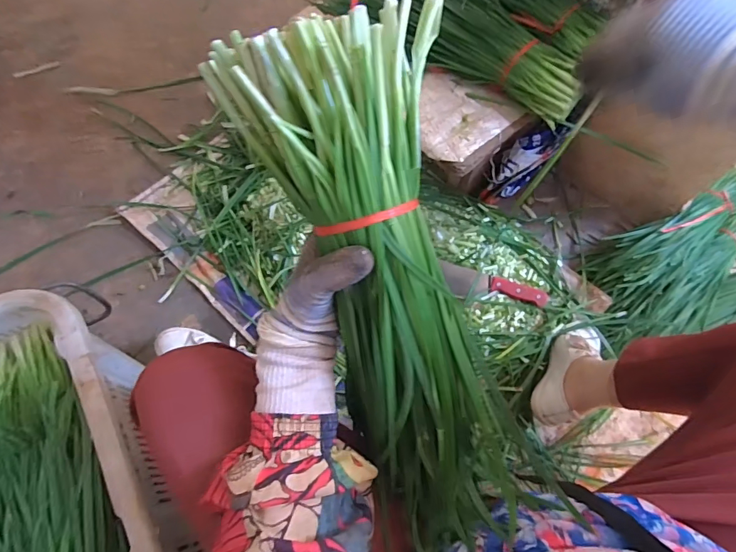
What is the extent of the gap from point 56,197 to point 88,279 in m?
0.240

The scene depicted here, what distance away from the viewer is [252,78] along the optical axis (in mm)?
269

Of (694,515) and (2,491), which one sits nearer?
(694,515)

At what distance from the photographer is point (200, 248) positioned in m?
0.951

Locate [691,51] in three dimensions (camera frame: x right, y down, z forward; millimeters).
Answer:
(194, -135, 257)

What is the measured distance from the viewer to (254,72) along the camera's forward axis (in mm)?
268

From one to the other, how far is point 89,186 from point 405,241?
3.176 ft

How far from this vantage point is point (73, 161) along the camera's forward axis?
104.4 cm

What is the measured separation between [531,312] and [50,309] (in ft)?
2.589

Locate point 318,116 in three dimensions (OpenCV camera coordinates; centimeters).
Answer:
(-2.9, -9.7, 26.9)

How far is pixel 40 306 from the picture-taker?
56.7cm

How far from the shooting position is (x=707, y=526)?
396 mm

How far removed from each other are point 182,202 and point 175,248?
109 millimetres

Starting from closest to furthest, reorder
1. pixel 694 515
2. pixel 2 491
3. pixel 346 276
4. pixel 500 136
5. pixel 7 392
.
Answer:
pixel 346 276
pixel 694 515
pixel 2 491
pixel 7 392
pixel 500 136

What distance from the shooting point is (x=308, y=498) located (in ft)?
1.050

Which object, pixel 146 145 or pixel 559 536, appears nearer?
pixel 559 536

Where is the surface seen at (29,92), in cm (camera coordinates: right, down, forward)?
(-82.4, -44.8, 111.3)

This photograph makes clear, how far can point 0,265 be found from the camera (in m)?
0.942

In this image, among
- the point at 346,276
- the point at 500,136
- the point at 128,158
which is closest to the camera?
the point at 346,276

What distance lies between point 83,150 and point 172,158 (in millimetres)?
203

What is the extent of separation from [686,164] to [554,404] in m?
0.528

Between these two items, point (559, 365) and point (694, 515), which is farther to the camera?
point (559, 365)

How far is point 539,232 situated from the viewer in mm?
958
